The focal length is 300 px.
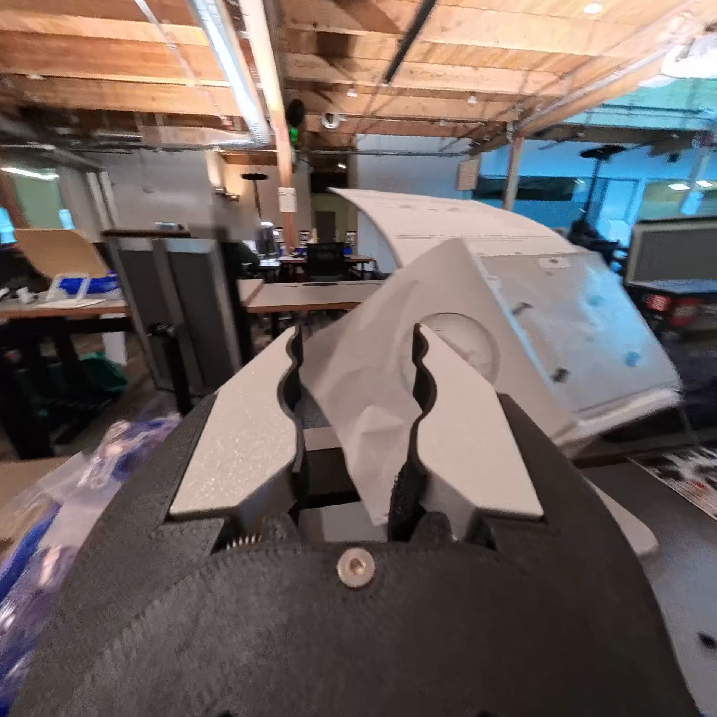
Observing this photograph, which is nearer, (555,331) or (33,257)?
(555,331)

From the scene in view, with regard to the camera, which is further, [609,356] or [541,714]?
[609,356]

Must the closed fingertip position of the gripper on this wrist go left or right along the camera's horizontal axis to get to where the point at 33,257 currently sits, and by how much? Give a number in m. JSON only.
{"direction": "left", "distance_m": 1.510}

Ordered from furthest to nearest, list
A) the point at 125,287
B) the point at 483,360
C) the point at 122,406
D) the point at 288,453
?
the point at 122,406 > the point at 125,287 > the point at 483,360 > the point at 288,453

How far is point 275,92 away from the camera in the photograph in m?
3.697

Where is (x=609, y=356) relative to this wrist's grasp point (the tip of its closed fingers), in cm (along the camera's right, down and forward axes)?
(26.4, 1.3, 16.5)

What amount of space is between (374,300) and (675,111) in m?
7.954

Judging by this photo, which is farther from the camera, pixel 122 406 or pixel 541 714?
pixel 122 406

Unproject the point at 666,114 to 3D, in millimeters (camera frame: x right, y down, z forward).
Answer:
(5096, -4038, 4985)

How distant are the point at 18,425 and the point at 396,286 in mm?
769

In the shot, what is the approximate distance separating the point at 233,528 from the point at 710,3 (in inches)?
246.25

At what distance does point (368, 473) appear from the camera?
279mm

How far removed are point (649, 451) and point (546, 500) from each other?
2.085 feet

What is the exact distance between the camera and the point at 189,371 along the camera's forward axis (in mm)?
590

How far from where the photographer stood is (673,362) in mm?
469

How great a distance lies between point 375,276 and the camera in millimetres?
3927

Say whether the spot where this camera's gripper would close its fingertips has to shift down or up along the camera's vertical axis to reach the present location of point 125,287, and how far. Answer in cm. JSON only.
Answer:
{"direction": "up", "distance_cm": 11.4}

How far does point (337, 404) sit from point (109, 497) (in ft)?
0.810

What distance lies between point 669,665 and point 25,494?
43.6cm

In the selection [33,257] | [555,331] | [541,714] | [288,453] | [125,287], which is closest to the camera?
[541,714]

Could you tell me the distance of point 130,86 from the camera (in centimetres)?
490.7

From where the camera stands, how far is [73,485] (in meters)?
0.293

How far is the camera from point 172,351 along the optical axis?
532mm

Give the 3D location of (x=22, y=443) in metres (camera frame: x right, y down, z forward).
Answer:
(-0.656, 0.167, 0.587)

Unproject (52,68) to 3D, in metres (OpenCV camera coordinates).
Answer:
(-3.970, -3.766, 3.907)

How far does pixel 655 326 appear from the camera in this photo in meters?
0.440

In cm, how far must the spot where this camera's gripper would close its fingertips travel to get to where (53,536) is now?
32.7
